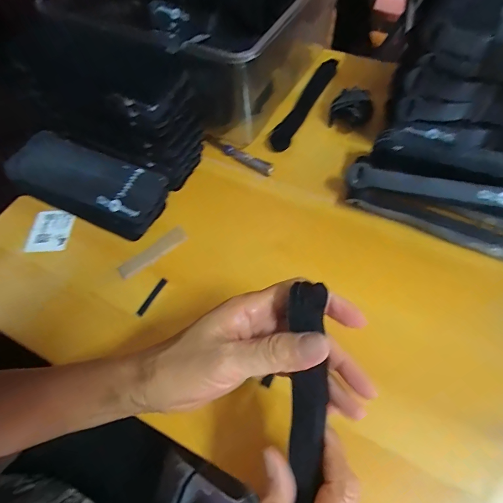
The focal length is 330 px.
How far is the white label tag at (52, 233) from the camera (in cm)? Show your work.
Edges: (23, 251), (75, 216)
Physical size ≈ 7.6 cm
Apparent size = sqrt((75 - 23)^2 + (251 - 216)^2) = 63 px
Distance = focal length * physical size / apparent size = 330 * 7.6 / 63 = 39.8 cm
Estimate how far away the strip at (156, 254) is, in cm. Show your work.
Edges: (120, 275), (184, 231)
Physical size ≈ 8.9 cm
Apparent size = sqrt((184 - 120)^2 + (275 - 231)^2) = 78 px
Distance = focal length * physical size / apparent size = 330 * 8.9 / 78 = 37.7 cm
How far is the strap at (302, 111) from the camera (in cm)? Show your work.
Edges: (332, 58), (272, 150)
Physical size ≈ 16.2 cm
Apparent size = sqrt((332 - 272)^2 + (150 - 58)^2) = 110 px
Distance = focal length * physical size / apparent size = 330 * 16.2 / 110 = 48.6 cm
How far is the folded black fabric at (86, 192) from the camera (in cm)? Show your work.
Edges: (15, 152), (159, 216)
Physical size ≈ 19.6 cm
Apparent size = sqrt((159 - 15)^2 + (216 - 152)^2) = 158 px
Distance = focal length * physical size / apparent size = 330 * 19.6 / 158 = 40.9 cm
